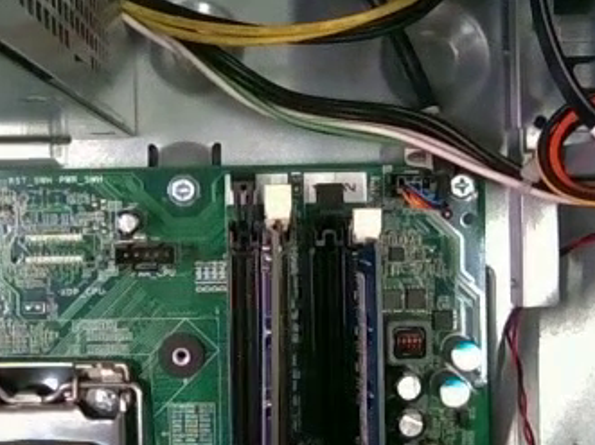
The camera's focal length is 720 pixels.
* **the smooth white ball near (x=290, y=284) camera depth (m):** no smooth white ball in this image
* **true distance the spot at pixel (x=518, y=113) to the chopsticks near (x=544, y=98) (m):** not found
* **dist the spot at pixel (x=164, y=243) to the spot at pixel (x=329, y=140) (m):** 0.05
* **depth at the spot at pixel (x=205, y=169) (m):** 0.19
